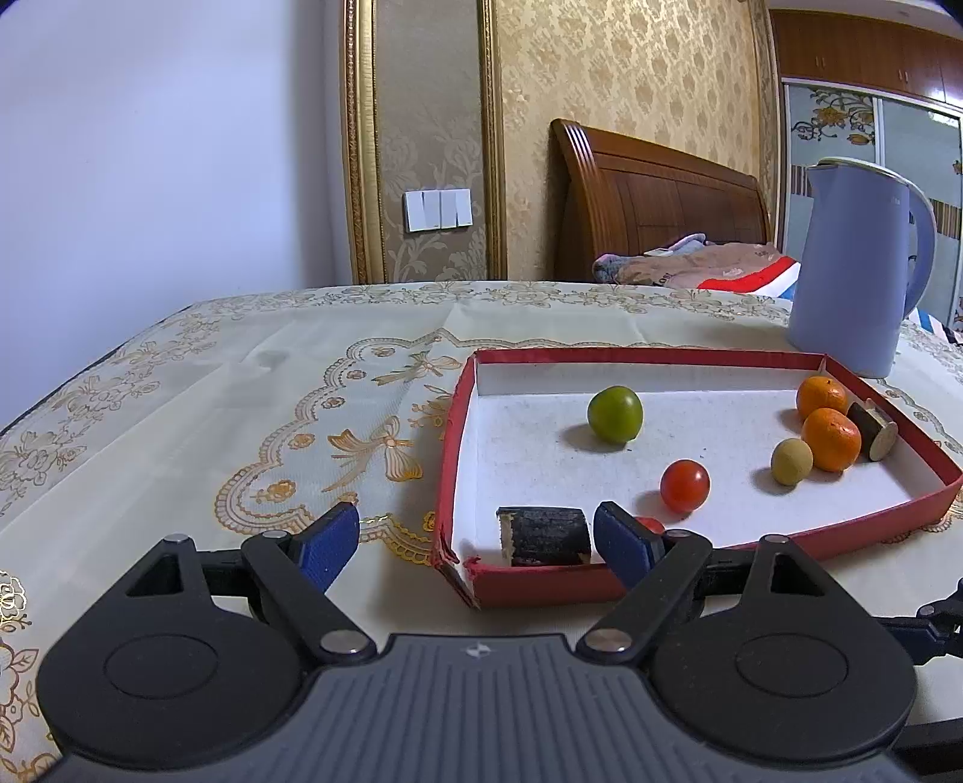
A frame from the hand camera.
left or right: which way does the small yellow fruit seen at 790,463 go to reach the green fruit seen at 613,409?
left
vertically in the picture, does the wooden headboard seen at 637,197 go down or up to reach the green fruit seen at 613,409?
down
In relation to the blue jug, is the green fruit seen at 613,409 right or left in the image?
left
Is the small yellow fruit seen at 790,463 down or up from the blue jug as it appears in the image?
down
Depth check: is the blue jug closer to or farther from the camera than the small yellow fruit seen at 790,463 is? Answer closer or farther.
farther
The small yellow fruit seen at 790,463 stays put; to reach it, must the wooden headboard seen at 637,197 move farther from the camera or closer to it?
closer
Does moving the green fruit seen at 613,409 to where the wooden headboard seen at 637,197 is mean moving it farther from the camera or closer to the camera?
farther
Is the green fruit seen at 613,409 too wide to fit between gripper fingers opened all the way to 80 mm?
nope
